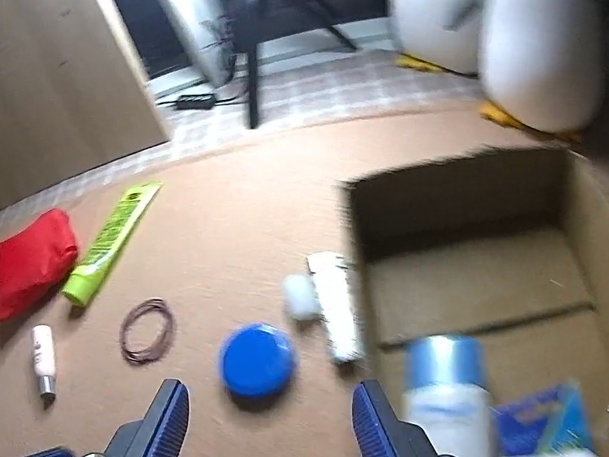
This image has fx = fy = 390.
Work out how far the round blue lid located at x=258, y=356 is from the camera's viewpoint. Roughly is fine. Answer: 25 cm
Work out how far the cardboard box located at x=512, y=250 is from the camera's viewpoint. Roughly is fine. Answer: 24 cm
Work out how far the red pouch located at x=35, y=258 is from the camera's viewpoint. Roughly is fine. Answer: 36 cm
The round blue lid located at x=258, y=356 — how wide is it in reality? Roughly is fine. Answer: 5 cm
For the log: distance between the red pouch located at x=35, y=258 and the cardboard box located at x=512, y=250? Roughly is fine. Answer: 44 cm
